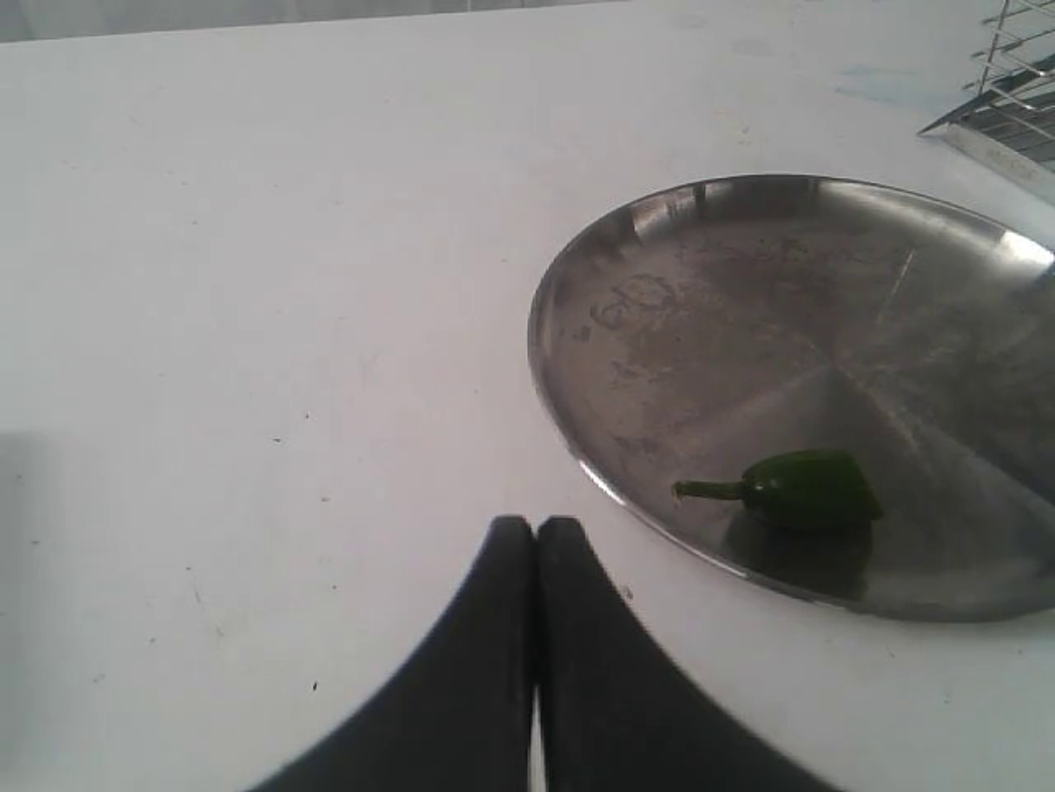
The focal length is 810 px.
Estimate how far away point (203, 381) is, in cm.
33.3
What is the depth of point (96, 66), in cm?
60.4
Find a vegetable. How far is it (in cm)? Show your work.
Position in the image: (800, 490)
Edge pixels: (700, 497), (867, 486)
Span in pixels = sqrt((867 - 700)^2 + (497 - 486)^2) = 167 px
True span ≈ 5.5 cm
Distance from the camera = focal length * true span / span in pixels = 810 * 5.5 / 167 = 26.7 cm
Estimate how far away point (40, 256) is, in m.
0.404
